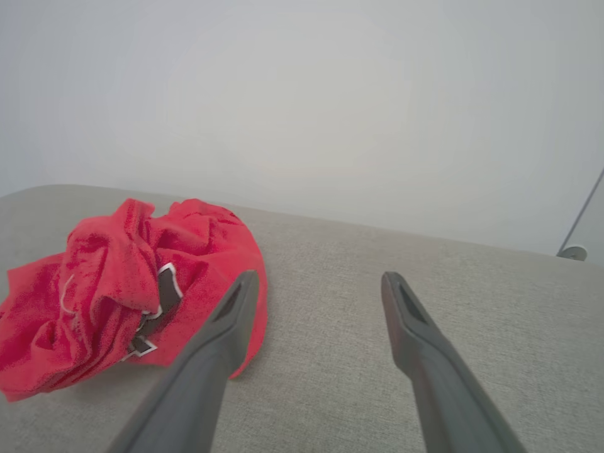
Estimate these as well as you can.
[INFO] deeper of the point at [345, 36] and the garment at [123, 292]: the point at [345, 36]
